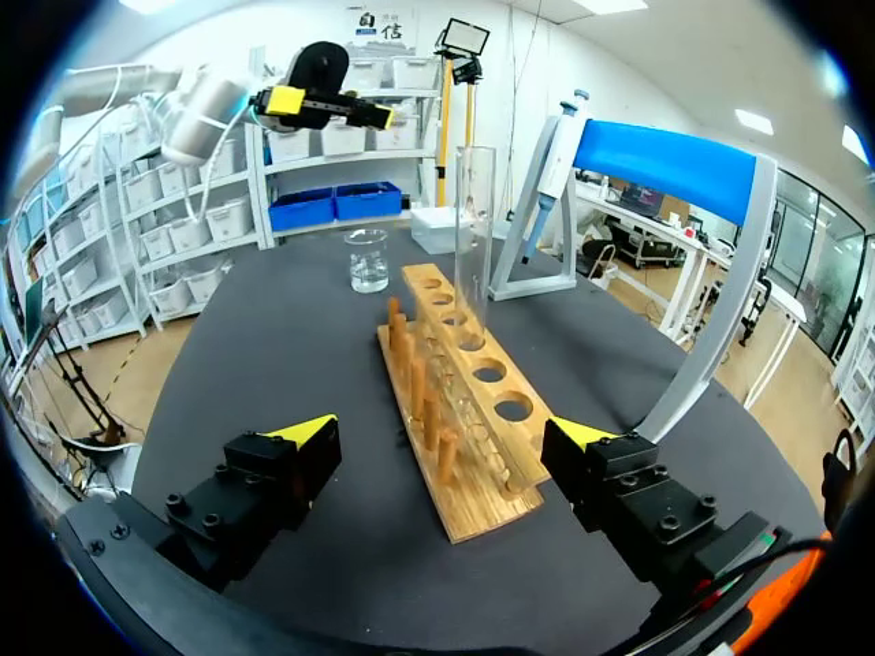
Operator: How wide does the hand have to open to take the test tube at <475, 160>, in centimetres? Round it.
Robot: 2 cm
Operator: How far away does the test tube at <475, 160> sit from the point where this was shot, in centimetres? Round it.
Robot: 13 cm
